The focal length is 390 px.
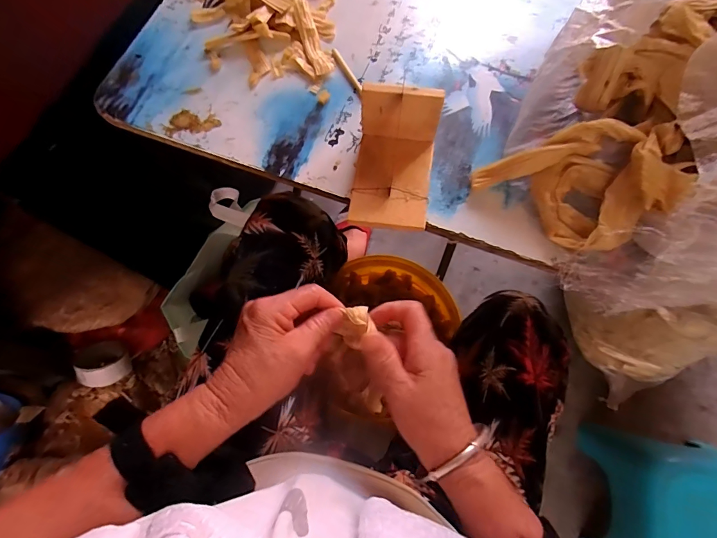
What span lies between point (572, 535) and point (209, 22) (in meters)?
0.963

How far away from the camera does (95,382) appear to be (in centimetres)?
69.9

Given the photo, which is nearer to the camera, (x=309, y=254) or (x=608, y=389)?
(x=309, y=254)

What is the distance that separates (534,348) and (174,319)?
21.93 inches

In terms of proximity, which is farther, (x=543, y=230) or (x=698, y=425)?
(x=698, y=425)

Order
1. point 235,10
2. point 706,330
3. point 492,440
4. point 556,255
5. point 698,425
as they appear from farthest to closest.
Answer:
point 698,425 > point 706,330 > point 235,10 > point 492,440 > point 556,255

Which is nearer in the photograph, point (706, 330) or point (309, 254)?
point (309, 254)

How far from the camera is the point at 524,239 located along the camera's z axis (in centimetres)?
36.8

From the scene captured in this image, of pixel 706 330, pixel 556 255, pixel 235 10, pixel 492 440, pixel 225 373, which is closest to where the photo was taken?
pixel 225 373

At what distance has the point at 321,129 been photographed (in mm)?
414

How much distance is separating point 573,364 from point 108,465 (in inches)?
31.15

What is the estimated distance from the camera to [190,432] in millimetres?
267

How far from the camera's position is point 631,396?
0.742 metres

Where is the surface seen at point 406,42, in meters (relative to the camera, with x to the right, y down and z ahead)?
(0.055, -0.260, 0.451)

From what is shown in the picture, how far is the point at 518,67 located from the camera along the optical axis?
1.435ft

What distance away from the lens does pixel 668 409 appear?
741 mm

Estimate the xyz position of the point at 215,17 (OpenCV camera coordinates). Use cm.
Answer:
(-16.8, -29.5, 46.1)

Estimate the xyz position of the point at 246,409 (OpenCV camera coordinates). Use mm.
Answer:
(-81, 102, 284)

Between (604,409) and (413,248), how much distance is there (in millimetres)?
489

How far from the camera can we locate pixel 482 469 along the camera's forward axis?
277 mm

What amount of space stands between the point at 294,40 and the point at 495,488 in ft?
1.564

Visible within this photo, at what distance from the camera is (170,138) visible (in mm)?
410

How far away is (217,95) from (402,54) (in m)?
0.212
